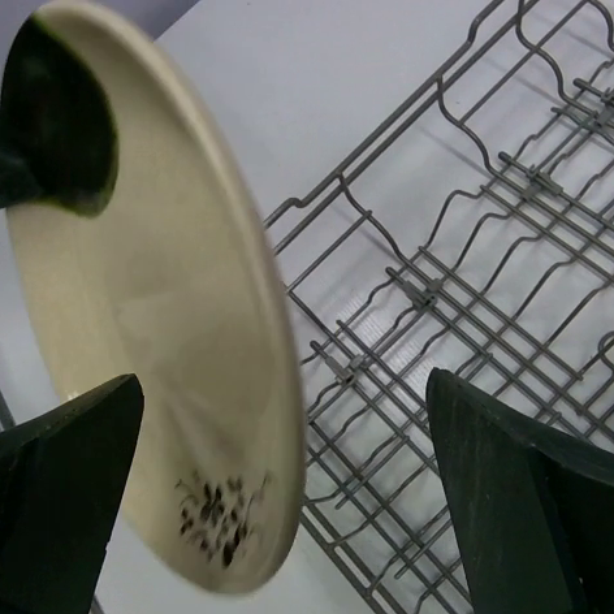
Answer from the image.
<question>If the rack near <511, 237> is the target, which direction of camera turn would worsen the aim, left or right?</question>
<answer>left</answer>
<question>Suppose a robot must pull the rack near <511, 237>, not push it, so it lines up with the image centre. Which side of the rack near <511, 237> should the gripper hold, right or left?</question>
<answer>left</answer>
